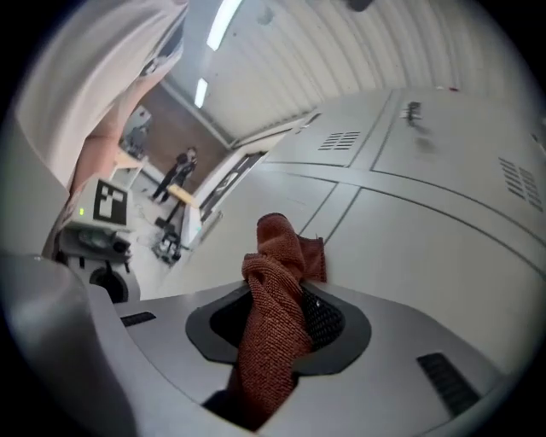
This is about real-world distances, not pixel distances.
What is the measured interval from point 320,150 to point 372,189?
0.455 feet

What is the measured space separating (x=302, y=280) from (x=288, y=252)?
2.5 centimetres

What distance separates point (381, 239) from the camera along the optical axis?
8.6cm

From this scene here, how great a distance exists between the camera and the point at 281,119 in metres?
2.114

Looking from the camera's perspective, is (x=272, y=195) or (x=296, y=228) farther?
(x=272, y=195)

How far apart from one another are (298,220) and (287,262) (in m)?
0.073

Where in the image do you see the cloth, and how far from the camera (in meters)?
(275, 294), 0.073 meters

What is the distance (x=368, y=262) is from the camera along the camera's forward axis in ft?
0.272

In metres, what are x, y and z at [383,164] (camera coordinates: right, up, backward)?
(0.130, 0.064, -0.123)

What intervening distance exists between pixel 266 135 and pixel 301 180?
2892mm

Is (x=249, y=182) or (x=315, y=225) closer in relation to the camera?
(x=315, y=225)

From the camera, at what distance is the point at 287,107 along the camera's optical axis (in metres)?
1.776

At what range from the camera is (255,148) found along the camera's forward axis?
2962 mm

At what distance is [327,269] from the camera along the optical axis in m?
0.100

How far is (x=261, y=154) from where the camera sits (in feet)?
9.590

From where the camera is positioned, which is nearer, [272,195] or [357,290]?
[357,290]

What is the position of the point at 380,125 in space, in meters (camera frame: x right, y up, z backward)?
(0.186, 0.164, -0.163)

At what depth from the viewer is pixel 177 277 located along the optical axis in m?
0.259
